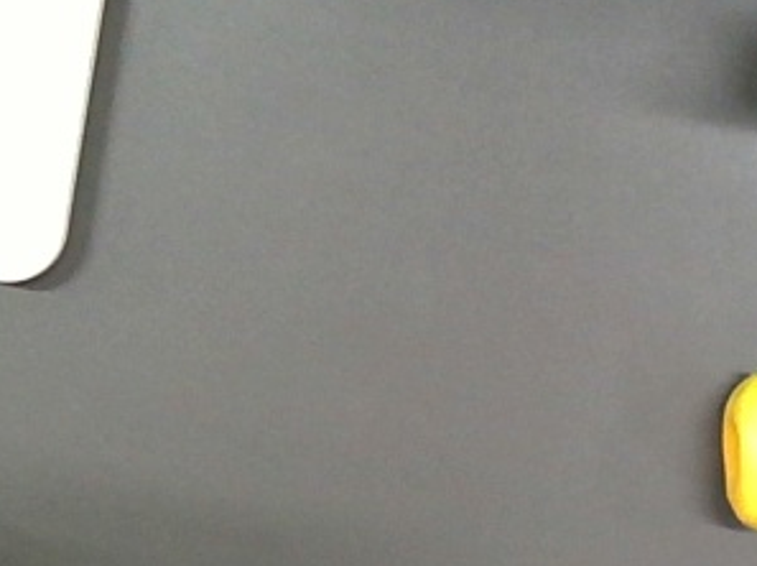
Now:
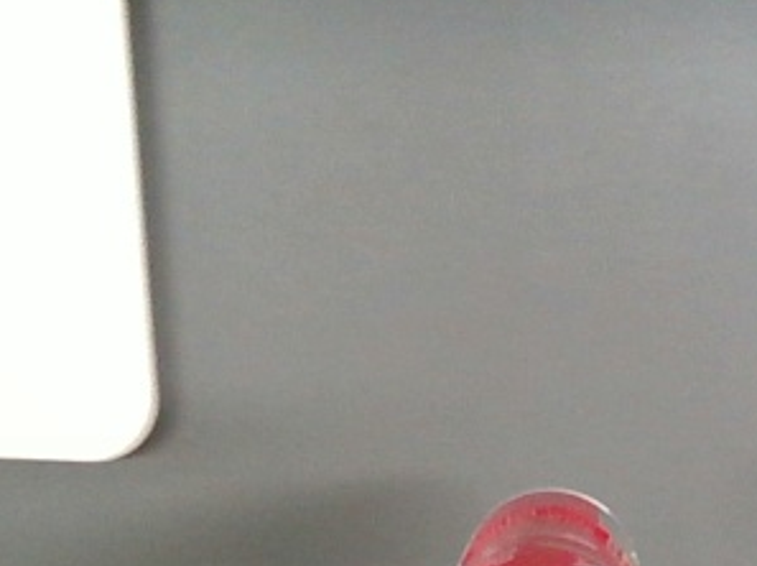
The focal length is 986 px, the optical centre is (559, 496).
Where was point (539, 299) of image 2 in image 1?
[425, 229]
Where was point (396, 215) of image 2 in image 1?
[314, 126]
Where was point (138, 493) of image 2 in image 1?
[31, 324]
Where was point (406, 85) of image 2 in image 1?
[347, 16]
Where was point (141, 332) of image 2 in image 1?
[68, 177]
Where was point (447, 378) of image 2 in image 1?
[329, 282]
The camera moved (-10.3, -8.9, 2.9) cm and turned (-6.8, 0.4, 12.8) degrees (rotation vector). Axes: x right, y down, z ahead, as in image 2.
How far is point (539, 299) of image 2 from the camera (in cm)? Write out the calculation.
In image 1: (425, 229)
Lens distortion: small
Without the rotation = (425, 229) rotated by (6.8, -0.4, -12.8) degrees = (341, 139)
Shift in x = 341 - 539 = -198 px
Pixels from centre = 341 - 559 = -218 px
Depth = (focal length * move right - pixels from centre * move ahead) / shift = (986 * (-10.3) - (-218) * 2.9) / (-198) = (-10155.8 - (-632.2)) / (-198) = -9523.6 / (-198) = 48.1 cm
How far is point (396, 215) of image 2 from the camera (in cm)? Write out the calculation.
In image 1: (314, 126)
Lens distortion: small
Without the rotation = (314, 126) rotated by (6.8, -0.4, -12.8) degrees = (201, 55)
Shift in x = 201 - 396 = -195 px
Pixels from centre = 201 - 559 = -358 px
Depth = (focal length * move right - pixels from centre * move ahead) / shift = (986 * (-10.3) - (-358) * 2.9) / (-195) = (-10155.8 - (-1038.2)) / (-195) = -9117.6 / (-195) = 46.8 cm
